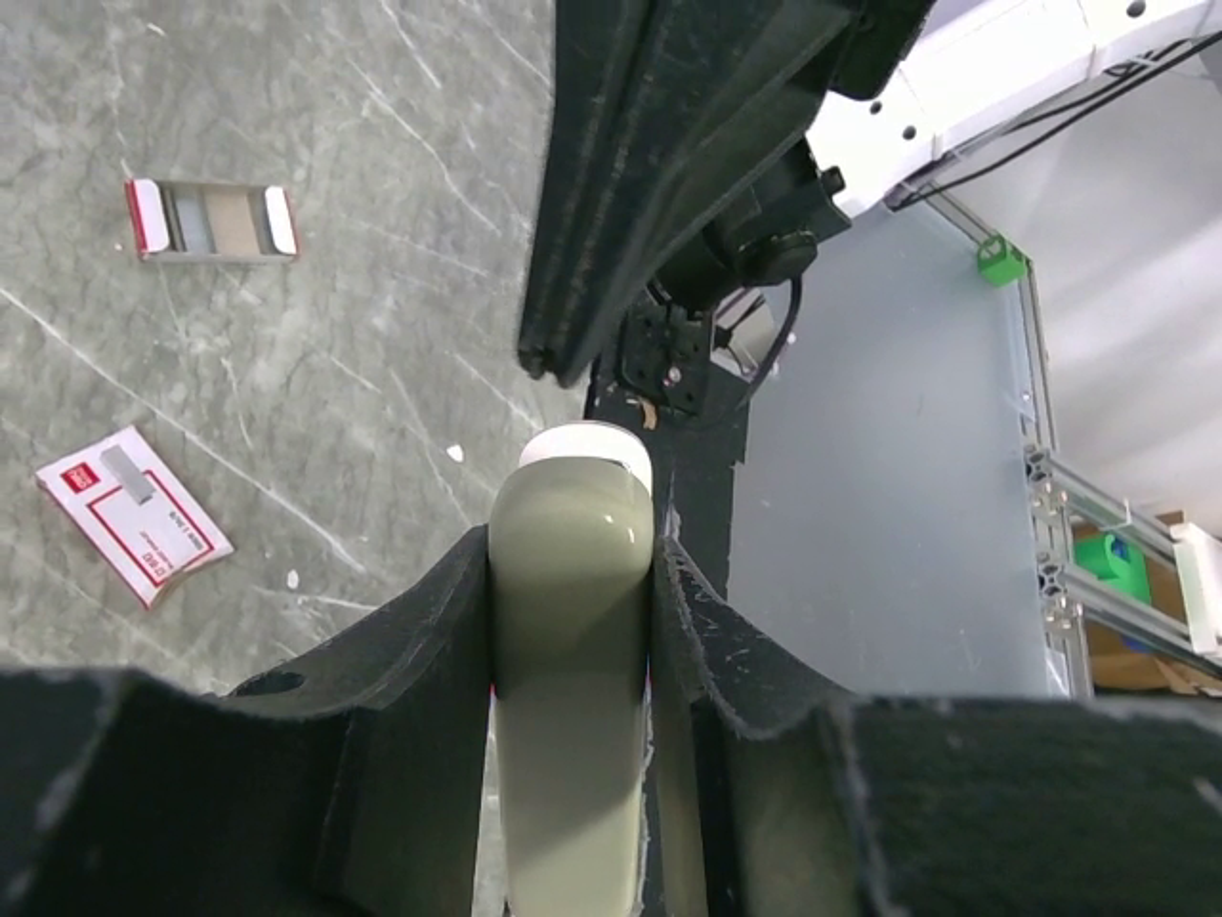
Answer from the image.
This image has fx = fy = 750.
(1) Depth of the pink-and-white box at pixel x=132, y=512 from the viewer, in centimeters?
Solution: 30.1
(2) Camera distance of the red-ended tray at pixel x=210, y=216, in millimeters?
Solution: 364
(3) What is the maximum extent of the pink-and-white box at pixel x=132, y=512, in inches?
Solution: 2.5
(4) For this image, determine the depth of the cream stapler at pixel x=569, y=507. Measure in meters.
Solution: 0.124
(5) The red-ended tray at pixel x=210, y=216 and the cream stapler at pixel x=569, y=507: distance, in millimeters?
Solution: 332
